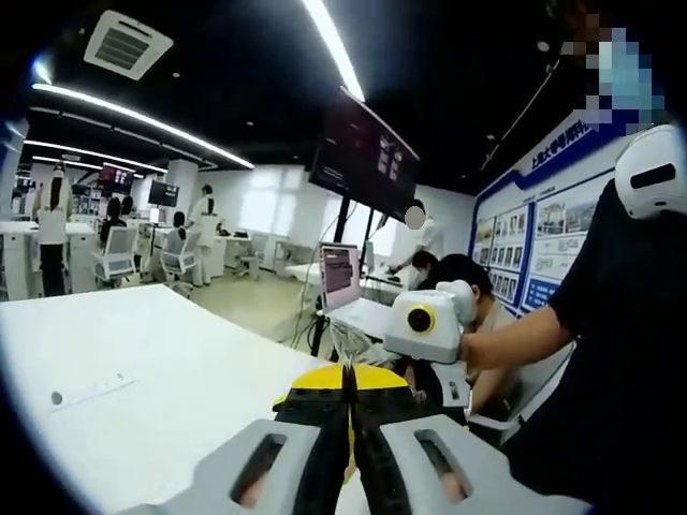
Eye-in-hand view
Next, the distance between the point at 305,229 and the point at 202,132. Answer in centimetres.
310 cm
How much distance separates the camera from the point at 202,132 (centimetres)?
330 cm
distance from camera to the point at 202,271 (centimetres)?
302 cm
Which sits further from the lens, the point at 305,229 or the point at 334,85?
the point at 305,229
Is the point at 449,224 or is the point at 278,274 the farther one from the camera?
the point at 278,274
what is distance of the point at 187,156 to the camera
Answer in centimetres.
454 cm
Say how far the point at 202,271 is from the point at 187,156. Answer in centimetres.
390 cm
